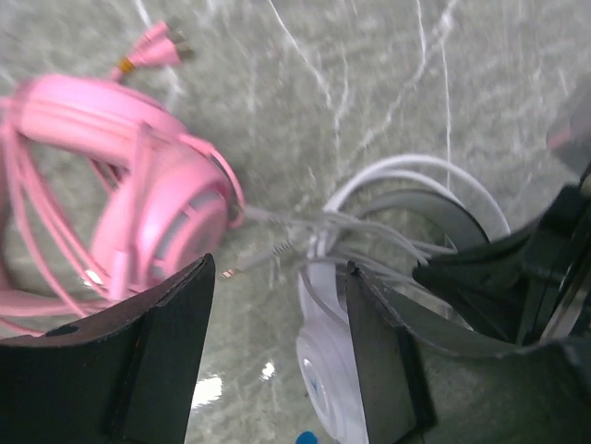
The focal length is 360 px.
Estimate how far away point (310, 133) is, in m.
0.324
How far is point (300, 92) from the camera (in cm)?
32.6
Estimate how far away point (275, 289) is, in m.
0.309
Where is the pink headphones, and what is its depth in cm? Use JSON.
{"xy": [164, 216], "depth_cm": 20.5}
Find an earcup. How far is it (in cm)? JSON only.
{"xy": [87, 116], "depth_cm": 20.2}
